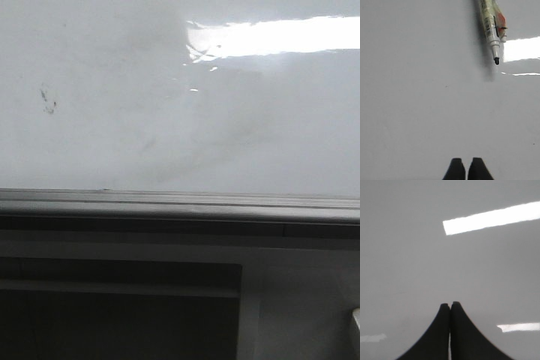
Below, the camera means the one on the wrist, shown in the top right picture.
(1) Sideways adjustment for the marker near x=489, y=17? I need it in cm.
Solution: right: 3.0
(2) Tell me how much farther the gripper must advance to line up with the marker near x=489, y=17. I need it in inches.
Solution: 8.5
